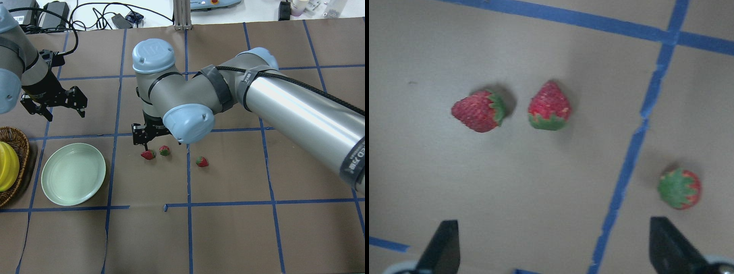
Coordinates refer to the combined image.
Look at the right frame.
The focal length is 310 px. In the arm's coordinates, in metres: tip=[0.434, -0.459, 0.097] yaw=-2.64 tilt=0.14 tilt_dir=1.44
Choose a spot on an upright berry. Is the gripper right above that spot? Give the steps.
Upright berry: pixel (548, 107)
Where the gripper would land: (554, 155)
Gap right in the picture: about -0.004 m
Gap up in the picture: about 0.048 m
Picture right, in the arm's axes = (cos(yaw), sin(yaw)) = (cos(-2.64), sin(-2.64)) = (-0.877, -0.481)
Picture up, in the arm's axes = (-sin(yaw), cos(yaw)) = (0.481, -0.877)
Move = gap right * picture right + gap up * picture up = -0.004 * (-0.877, -0.481) + 0.048 * (0.481, -0.877) = (0.027, -0.040) m
Goal = tip + move = (0.434, -0.459) + (0.027, -0.040) = (0.461, -0.499) m
Length of the move = sqrt(0.027^2 + (-0.040)^2) = 0.048 m
Lined up (within 0.02 m)? 0.048 >= 0.02, so no
